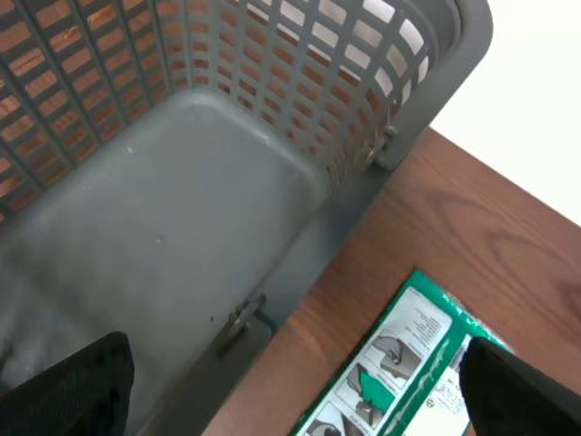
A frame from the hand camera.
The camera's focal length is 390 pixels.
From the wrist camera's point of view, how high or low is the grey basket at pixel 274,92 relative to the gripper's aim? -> Up 0.6 cm.
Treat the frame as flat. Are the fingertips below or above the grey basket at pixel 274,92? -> Below.
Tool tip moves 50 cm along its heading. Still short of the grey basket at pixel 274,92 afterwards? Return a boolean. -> False
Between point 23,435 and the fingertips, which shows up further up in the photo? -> The fingertips.
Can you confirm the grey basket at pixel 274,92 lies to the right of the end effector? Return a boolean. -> False
